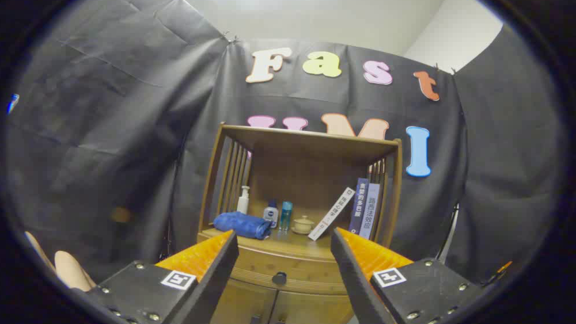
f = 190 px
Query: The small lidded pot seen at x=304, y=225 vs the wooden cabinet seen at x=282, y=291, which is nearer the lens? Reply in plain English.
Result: In the comparison between the small lidded pot seen at x=304, y=225 and the wooden cabinet seen at x=282, y=291, the closer to the camera is the wooden cabinet.
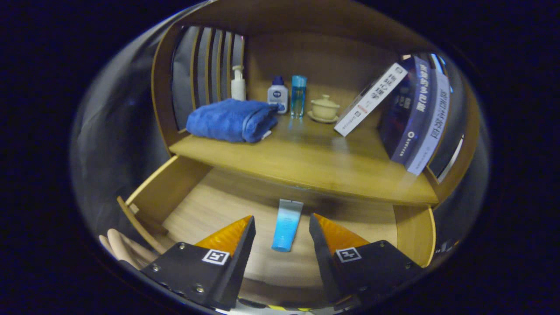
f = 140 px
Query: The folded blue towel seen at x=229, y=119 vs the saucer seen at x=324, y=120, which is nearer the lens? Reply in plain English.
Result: In the comparison between the folded blue towel seen at x=229, y=119 and the saucer seen at x=324, y=120, the closer to the camera is the folded blue towel.
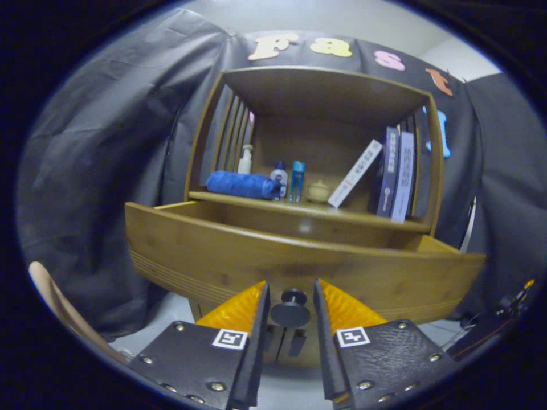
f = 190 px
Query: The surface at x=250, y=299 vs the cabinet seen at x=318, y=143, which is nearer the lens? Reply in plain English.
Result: In the comparison between the surface at x=250, y=299 and the cabinet seen at x=318, y=143, the closer to the camera is the surface at x=250, y=299.
